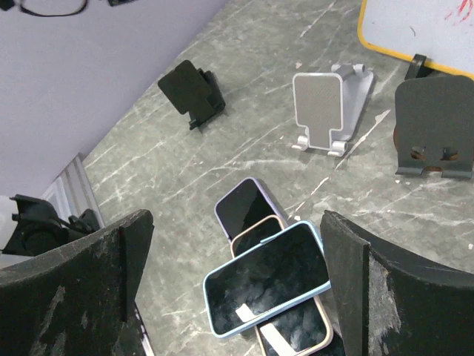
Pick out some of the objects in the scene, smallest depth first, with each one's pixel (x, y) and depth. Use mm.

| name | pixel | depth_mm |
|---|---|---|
| smartphone | [305, 328] | 310 |
| smartphone | [287, 268] | 333 |
| silver phone stand | [329, 106] | 379 |
| smartphone | [248, 203] | 427 |
| black phone stand | [192, 90] | 530 |

